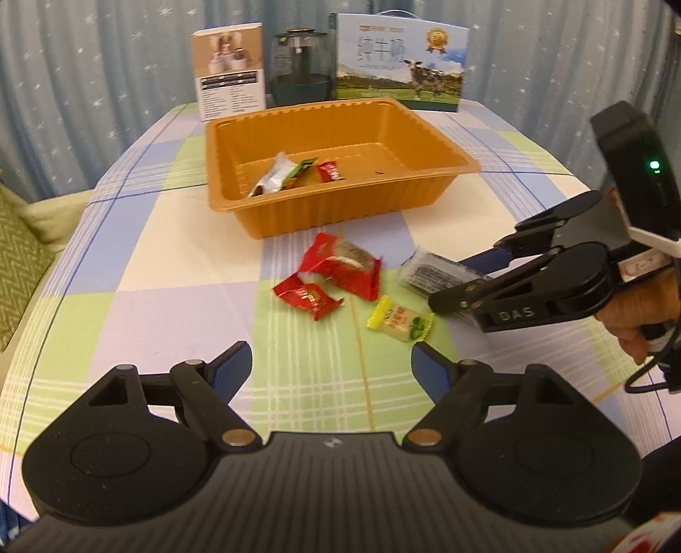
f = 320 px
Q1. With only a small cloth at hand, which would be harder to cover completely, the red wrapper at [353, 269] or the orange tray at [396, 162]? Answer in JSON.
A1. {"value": "the orange tray"}

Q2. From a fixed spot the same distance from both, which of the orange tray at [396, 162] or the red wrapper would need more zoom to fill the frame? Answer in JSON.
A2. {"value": "the red wrapper"}

